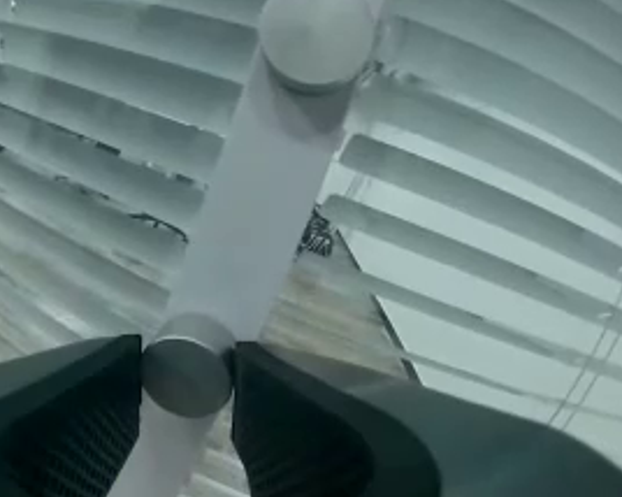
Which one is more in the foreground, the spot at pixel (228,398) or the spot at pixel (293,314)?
the spot at pixel (228,398)
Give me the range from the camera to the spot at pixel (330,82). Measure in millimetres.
about 90 millimetres
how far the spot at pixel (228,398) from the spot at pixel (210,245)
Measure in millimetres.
about 51 millimetres
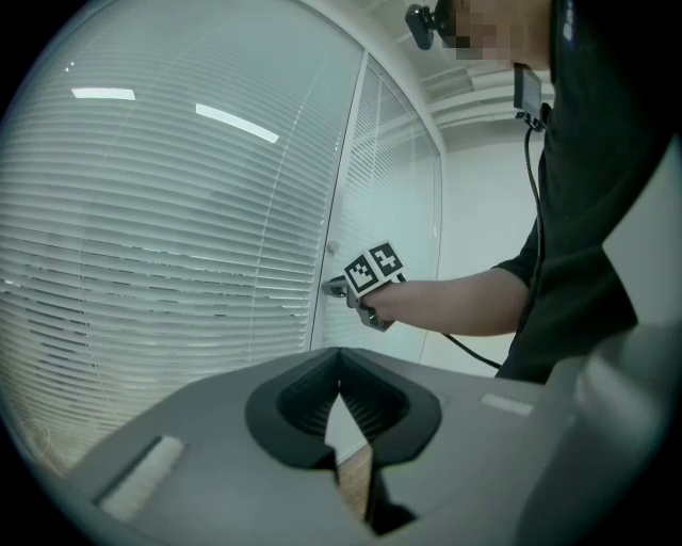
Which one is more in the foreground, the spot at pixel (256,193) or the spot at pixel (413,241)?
the spot at pixel (256,193)
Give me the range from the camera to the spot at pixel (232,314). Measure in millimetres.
about 279 millimetres
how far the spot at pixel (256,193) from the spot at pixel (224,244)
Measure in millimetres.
about 121 millimetres
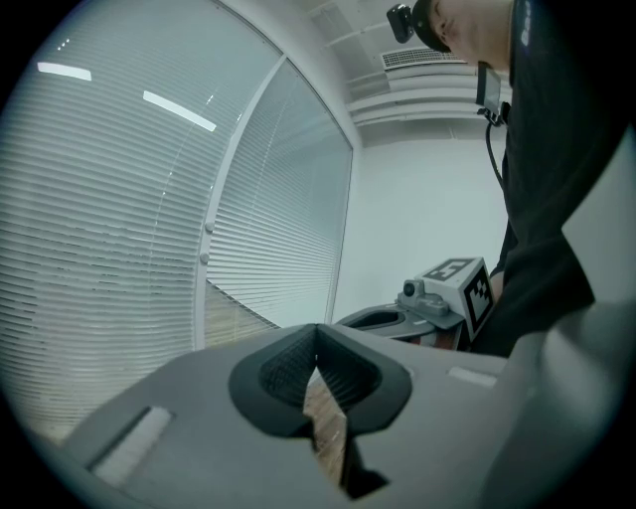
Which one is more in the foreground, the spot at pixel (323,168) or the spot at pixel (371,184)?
the spot at pixel (323,168)
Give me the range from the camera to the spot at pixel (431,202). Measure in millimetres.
about 880 millimetres
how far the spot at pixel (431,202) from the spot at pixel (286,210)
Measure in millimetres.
about 982 millimetres
